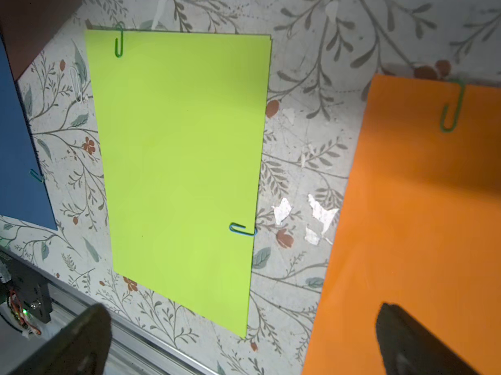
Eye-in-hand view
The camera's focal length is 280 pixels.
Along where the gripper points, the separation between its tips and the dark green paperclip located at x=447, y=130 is 58 mm.
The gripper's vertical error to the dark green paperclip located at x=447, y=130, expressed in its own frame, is 44 mm up.
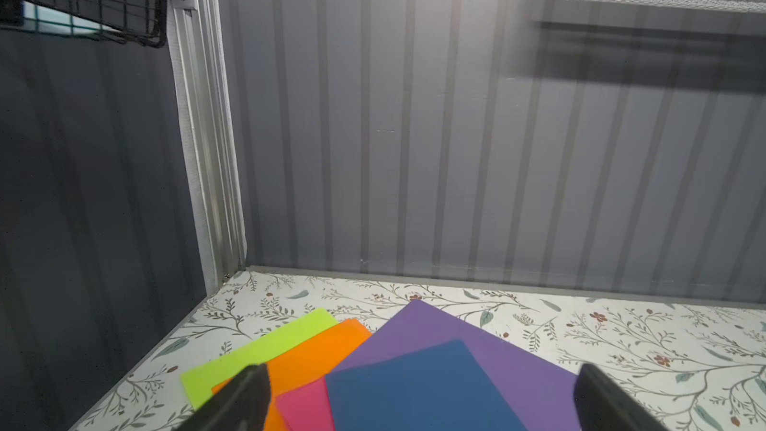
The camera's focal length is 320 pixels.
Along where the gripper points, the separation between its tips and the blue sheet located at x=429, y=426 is 98 mm.
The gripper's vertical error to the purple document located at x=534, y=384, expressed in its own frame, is 211 mm down.
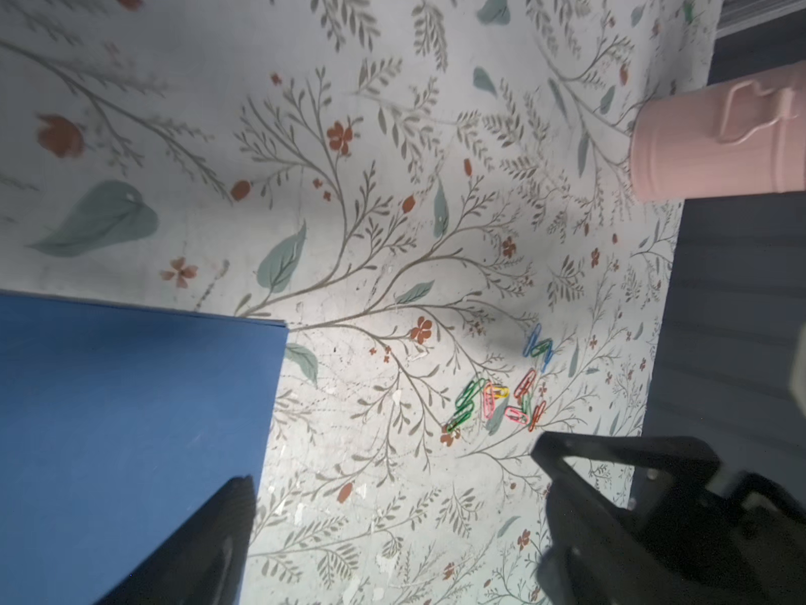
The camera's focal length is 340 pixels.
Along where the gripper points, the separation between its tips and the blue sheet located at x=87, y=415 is 27 mm.
